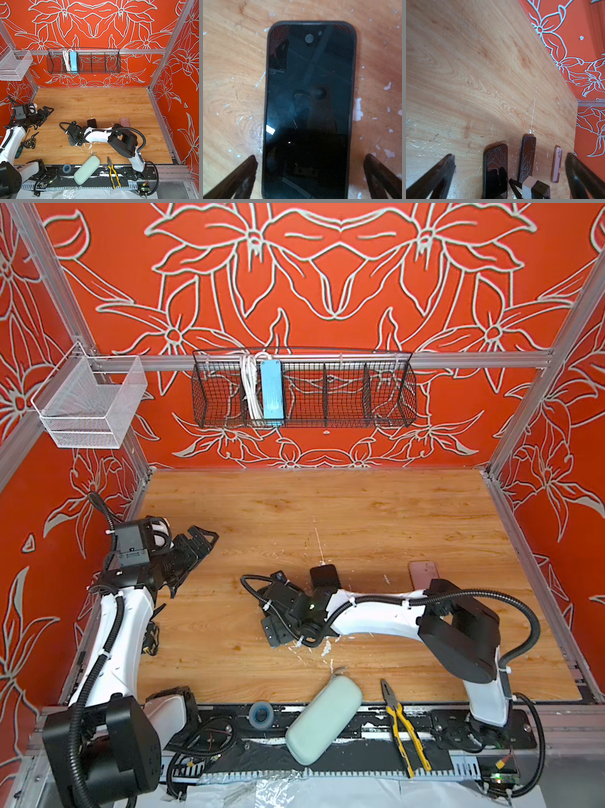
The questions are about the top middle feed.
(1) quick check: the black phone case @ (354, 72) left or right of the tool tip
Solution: Should be right.
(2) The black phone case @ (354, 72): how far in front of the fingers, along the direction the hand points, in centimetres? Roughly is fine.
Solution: 3 centimetres from the fingertips.
